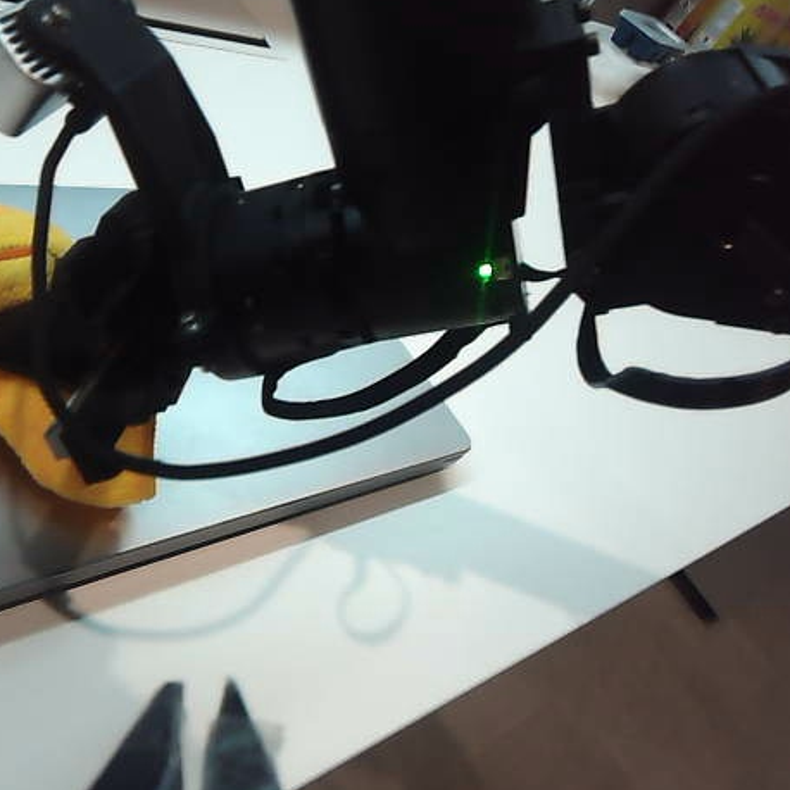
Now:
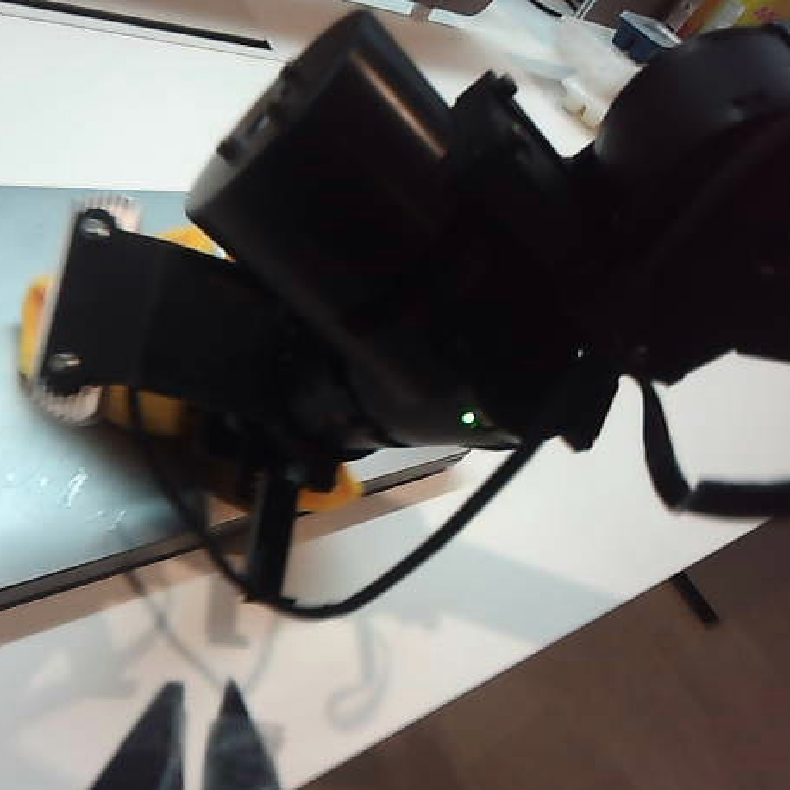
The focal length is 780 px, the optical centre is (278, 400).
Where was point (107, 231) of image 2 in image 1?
moved
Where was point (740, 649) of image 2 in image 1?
[740, 647]
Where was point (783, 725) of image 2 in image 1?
[783, 723]
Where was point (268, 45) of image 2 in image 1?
[266, 44]
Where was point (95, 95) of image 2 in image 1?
hidden
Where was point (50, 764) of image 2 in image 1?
[50, 766]
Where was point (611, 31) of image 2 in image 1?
[610, 30]
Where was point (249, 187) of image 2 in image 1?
moved
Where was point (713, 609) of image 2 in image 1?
[712, 608]
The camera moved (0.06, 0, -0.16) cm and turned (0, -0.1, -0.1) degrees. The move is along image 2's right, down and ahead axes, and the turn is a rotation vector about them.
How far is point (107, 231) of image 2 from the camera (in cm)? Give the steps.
Same point in image 1: it moved, so can't triangulate
Depth ≈ 26.2 cm
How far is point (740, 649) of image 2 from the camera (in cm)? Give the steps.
Same point in image 1: (740, 647)
Lens distortion: small
With the camera's turn undone = (740, 647) rotated by (0, 0.1, 0.1) degrees = (741, 648)
Shift in x = 741 − 740 = 1 px, too small to triangulate
Depth ≈ 166.4 cm
